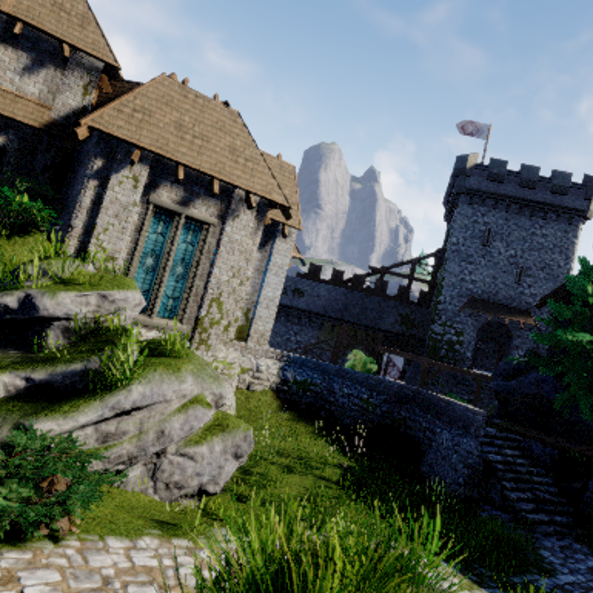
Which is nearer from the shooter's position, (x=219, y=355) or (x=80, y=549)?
(x=80, y=549)

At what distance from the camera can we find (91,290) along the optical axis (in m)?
10.5

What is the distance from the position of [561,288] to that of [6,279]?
904 inches

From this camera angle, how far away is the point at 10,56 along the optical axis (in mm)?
16101

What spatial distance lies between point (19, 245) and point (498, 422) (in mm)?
16829

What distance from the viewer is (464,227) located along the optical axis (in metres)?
39.2

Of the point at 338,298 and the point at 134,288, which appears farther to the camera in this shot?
the point at 338,298

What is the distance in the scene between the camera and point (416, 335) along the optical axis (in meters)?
41.2

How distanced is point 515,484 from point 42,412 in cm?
1282

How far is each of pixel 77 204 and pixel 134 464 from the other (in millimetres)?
8682

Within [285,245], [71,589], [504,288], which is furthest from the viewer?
[504,288]

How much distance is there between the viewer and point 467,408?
630 inches

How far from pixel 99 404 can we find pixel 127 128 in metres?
9.58

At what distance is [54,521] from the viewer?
6.86m

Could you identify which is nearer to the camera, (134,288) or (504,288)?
(134,288)

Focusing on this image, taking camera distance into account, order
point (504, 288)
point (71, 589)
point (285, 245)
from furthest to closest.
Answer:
point (504, 288) > point (285, 245) > point (71, 589)

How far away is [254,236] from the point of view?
17.9m

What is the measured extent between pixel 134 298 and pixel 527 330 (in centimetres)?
3414

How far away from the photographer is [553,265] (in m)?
37.4

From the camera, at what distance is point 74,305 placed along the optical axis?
1006cm

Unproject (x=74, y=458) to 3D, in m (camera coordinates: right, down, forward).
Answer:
(-3.18, 2.33, 7.70)

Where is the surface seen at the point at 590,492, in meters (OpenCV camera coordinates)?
(8.66, 5.69, 14.03)

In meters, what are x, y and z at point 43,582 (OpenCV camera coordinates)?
(-2.73, 3.12, 5.92)
